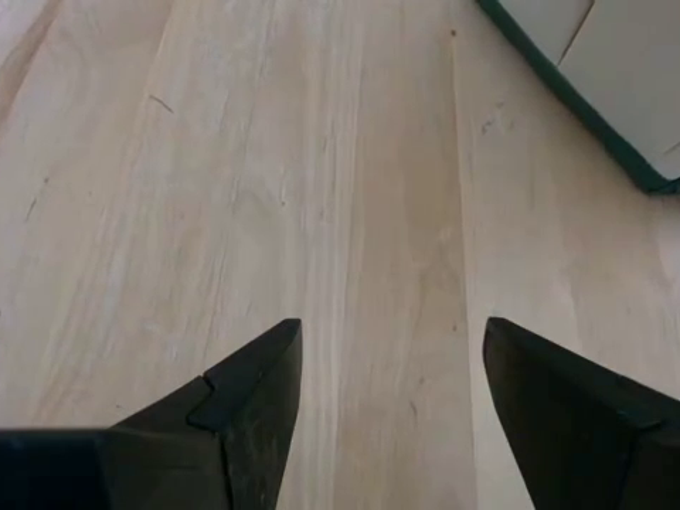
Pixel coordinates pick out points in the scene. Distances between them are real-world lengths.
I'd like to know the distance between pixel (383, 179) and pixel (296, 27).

They're about 9.4 cm apart.

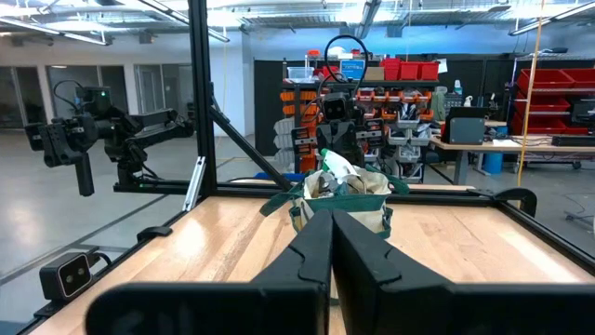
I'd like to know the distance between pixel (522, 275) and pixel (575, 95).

They're about 438.5 cm apart.

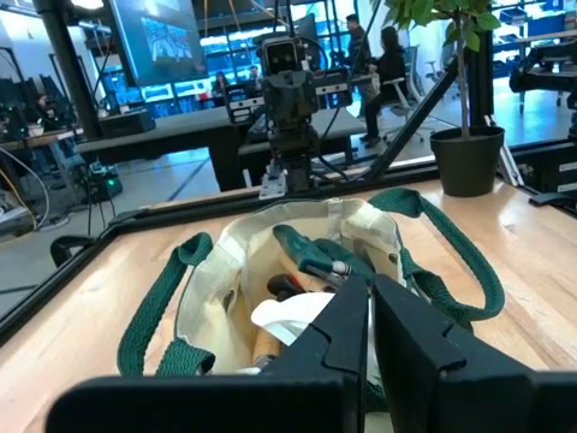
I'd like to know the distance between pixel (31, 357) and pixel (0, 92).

They're about 500.3 cm apart.

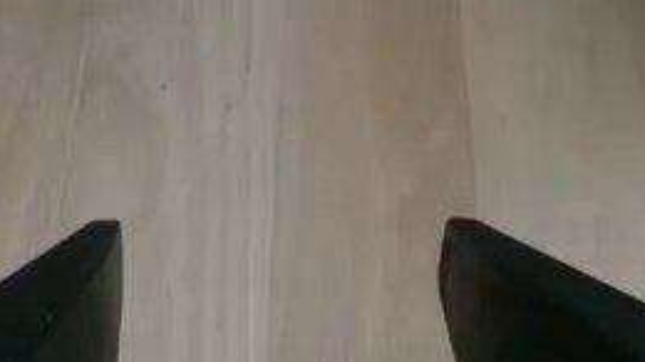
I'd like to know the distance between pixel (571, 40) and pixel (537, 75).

They're about 1.6 cm apart.

